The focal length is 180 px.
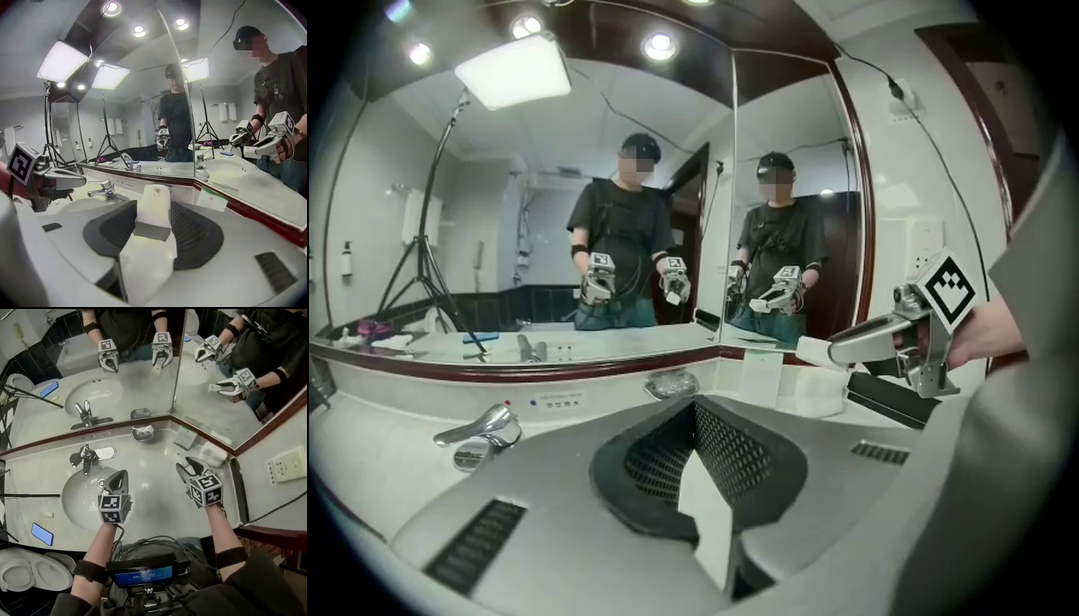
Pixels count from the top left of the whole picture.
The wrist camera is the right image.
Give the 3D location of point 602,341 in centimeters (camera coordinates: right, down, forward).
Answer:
(-38.8, 15.9, 75.4)

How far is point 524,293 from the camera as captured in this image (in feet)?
5.73

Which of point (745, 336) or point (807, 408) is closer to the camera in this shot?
point (807, 408)

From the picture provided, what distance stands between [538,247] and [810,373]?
264.7 cm

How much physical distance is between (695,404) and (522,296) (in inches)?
99.78

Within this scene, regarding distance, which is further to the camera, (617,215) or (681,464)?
(617,215)

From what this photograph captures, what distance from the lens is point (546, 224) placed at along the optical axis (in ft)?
5.69

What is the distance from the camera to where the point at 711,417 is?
0.09m

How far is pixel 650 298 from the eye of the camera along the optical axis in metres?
0.97

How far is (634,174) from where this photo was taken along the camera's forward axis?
724mm

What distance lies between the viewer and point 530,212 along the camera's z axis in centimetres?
157.2

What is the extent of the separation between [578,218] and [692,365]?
810 mm

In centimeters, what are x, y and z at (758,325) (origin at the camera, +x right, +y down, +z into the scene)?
(40.7, 11.8, 102.3)

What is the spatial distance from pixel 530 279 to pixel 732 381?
8.147 feet

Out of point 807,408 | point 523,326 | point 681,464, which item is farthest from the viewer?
point 523,326

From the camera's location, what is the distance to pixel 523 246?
5.185 ft

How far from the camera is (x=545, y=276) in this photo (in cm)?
187.2
